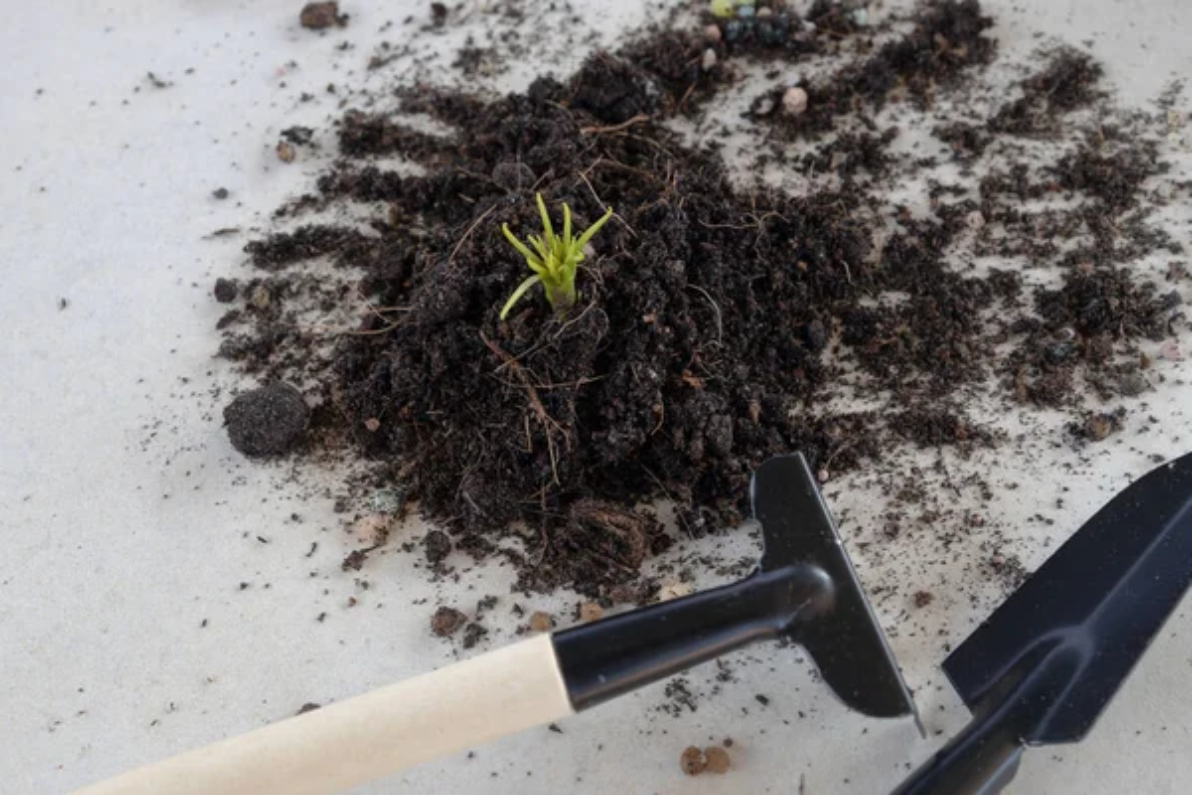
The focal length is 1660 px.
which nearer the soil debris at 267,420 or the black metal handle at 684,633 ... black metal handle
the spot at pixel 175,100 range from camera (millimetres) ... 391
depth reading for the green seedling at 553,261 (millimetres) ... 298
